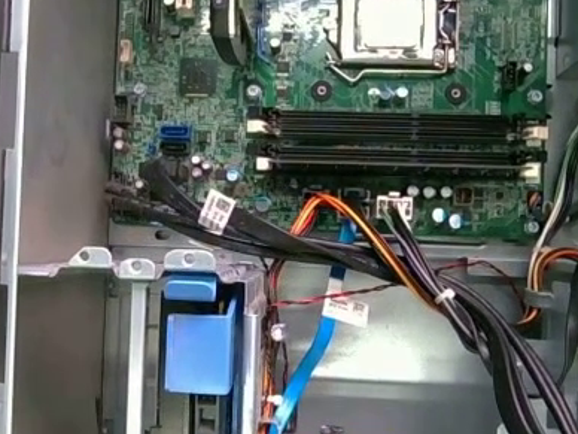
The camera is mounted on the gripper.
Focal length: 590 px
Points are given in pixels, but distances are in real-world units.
> Kindly provide the distance between the spot at pixel column 504, row 285 and the spot at pixel column 526, row 11.
6.1 in
> The spot at pixel column 127, row 293: less than 20 in from camera? Write 1 for yes and 0 for no.
1
> checking depth order, the spot at pixel column 179, row 385 or the spot at pixel column 143, row 248 nearer the camera?
The spot at pixel column 179, row 385
> the spot at pixel column 17, row 239 or the spot at pixel column 297, row 322 nearer to camera
The spot at pixel column 17, row 239
> How far is it from the spot at pixel column 297, row 322 over to the spot at pixel column 17, row 239?
7.5 in
> Let me check the distance from the spot at pixel column 143, row 248 to the spot at pixel column 127, row 293.
1.2 in
> I'd like the distance from the camera to the spot at pixel column 526, row 11.
13.3 in
